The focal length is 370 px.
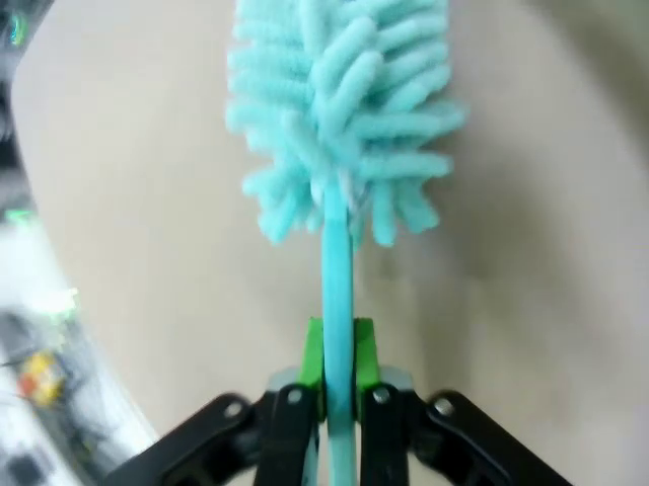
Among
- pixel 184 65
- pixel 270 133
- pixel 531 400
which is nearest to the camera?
pixel 270 133

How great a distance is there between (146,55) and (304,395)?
249 millimetres

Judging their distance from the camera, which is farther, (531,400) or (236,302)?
(236,302)

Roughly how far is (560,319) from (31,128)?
0.484m

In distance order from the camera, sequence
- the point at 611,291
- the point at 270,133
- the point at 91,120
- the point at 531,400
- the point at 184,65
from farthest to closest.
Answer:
the point at 91,120 → the point at 184,65 → the point at 531,400 → the point at 611,291 → the point at 270,133

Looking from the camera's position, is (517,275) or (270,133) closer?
(270,133)

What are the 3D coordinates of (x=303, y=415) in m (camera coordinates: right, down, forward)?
(-0.005, 0.044, 0.090)

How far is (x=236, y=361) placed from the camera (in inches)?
8.81

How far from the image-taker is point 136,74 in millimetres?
221

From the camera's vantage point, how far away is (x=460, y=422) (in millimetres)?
85

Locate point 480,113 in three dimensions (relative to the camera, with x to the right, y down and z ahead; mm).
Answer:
(72, -64, 151)

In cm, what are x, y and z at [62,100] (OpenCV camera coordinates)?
(-24.7, -14.2, 26.2)

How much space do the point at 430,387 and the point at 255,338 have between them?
0.106m

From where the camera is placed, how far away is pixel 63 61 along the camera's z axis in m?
0.257

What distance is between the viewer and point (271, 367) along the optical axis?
0.703 feet

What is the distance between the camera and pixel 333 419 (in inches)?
4.39

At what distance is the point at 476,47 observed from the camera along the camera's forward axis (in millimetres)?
145

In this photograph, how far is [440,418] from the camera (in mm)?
87

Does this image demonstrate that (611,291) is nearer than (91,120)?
Yes

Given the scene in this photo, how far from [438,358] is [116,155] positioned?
25.8 centimetres

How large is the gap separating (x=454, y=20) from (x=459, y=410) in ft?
0.552

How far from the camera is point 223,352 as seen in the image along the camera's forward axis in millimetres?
227

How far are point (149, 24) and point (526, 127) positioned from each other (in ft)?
0.842
